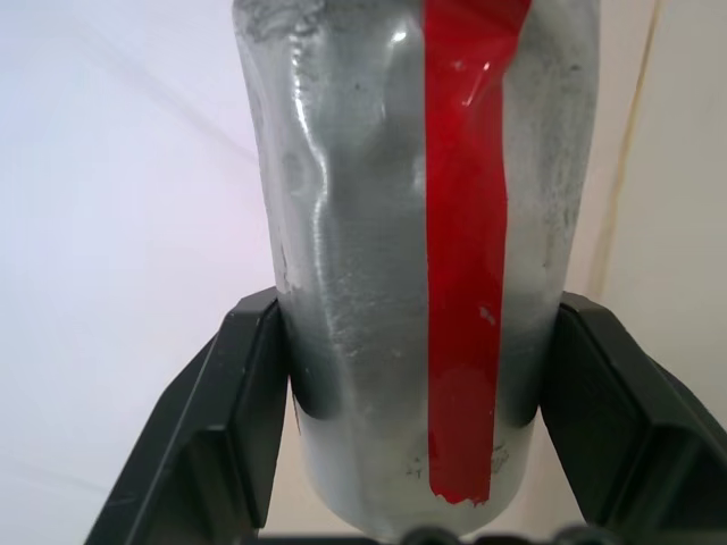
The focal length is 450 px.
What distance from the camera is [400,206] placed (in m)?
0.061

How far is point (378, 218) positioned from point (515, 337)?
2.9cm

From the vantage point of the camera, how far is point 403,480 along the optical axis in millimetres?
80

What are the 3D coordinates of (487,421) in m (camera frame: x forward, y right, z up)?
(0.075, 0.021, -0.025)

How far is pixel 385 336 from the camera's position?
67 mm

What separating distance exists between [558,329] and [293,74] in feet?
0.196

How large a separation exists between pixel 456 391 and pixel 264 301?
3.7 centimetres

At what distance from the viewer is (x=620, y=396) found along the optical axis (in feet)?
0.206

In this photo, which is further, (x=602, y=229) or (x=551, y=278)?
(x=602, y=229)

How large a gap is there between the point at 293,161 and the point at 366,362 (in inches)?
1.26

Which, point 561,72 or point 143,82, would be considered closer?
point 561,72

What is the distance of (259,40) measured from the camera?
2.47 inches

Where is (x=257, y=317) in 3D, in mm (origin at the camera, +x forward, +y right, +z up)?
(78, -19, -8)

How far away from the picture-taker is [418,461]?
7.7 centimetres

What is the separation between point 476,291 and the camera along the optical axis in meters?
0.065

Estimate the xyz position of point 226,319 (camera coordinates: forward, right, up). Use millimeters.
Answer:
(78, -24, -8)

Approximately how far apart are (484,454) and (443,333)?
0.027 m

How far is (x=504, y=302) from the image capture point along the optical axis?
6.7 centimetres

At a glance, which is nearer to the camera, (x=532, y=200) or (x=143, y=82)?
(x=532, y=200)

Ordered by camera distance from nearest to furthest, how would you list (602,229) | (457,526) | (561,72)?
(561,72) < (457,526) < (602,229)

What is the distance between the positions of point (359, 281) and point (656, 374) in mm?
45

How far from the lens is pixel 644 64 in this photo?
27.7cm

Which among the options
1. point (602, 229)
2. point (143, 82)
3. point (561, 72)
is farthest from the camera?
point (143, 82)
